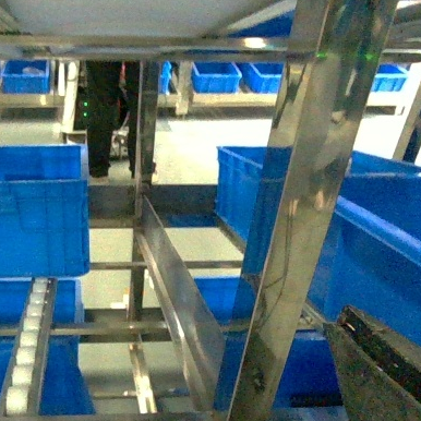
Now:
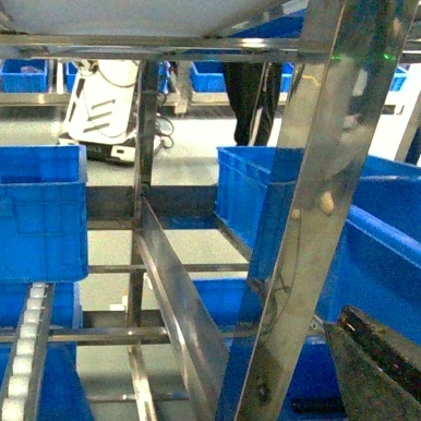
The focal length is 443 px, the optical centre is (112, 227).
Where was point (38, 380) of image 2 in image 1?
[41, 370]
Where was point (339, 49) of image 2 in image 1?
[325, 47]
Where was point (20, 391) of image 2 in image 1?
[23, 380]
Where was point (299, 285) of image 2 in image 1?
[291, 272]
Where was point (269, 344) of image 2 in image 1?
[263, 334]
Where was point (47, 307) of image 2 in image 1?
[49, 301]
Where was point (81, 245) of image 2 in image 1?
[82, 242]
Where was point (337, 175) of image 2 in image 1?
[324, 169]
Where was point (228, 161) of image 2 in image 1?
[228, 160]
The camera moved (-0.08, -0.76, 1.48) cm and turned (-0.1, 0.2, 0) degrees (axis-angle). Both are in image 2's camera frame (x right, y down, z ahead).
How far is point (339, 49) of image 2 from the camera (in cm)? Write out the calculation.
Same point in image 1: (325, 47)
Lens distortion: small
Corrected for the turn = (325, 47) rotated by (0.1, -0.2, 0) degrees = (323, 46)
Shift in x = 323 − 339 = -16 px
Pixels from centre = 323 − 112 = 211 px
Depth = (focal length × move right − pixels from centre × move ahead) ÷ shift = (443 × (-0.08) − 211 × 1.48) ÷ (-16) = (-35.44 − 312.28) ÷ (-16) = -347.72 ÷ (-16) = 21.7 cm
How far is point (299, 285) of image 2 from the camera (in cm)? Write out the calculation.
Same point in image 1: (291, 272)
Lens distortion: small
Corrected for the turn = (291, 272) rotated by (0.1, -0.2, 0) degrees = (289, 271)
Shift in y = 271 − 285 = -14 px
Pixels from centre = 271 − 227 = 44 px
Depth = (focal length × move down − pixels from centre × move ahead) ÷ shift = (443 × (-0.76) − 44 × 1.48) ÷ (-14) = (-336.68 − 65.12) ÷ (-14) = -401.8 ÷ (-14) = 28.7 cm
